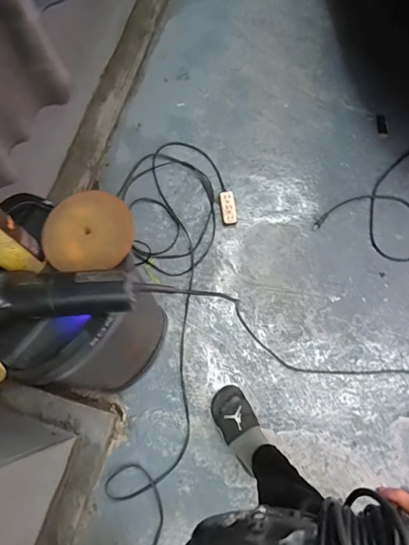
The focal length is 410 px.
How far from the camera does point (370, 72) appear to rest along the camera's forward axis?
4.210ft

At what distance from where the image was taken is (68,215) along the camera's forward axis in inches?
25.59

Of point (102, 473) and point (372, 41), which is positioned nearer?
point (102, 473)

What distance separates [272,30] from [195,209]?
709 millimetres

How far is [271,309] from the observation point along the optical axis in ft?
3.909

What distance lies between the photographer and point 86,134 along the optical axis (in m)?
1.232

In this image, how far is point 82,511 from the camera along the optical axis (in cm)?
101.1

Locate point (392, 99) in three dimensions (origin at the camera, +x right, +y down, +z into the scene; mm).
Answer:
(590, -543, 1263)

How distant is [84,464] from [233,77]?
1240 millimetres

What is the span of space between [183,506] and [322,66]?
142.6 centimetres

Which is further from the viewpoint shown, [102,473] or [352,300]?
[352,300]

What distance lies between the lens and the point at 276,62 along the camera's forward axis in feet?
4.499

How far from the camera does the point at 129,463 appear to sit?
107.0 cm

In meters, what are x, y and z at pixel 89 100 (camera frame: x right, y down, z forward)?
(-0.347, -0.519, 1.229)

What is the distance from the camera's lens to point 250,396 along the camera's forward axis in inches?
44.48

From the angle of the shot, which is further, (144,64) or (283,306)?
(144,64)

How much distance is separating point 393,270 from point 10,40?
1125 millimetres

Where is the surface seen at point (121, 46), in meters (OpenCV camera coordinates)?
(-0.263, -0.719, 1.292)

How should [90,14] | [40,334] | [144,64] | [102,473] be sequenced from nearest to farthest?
[40,334] → [102,473] → [90,14] → [144,64]

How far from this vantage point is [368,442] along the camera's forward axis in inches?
43.47

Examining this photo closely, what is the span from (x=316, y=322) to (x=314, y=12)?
3.586 feet

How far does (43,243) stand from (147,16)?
1.075 meters

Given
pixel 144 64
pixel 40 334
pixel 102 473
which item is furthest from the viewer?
pixel 144 64
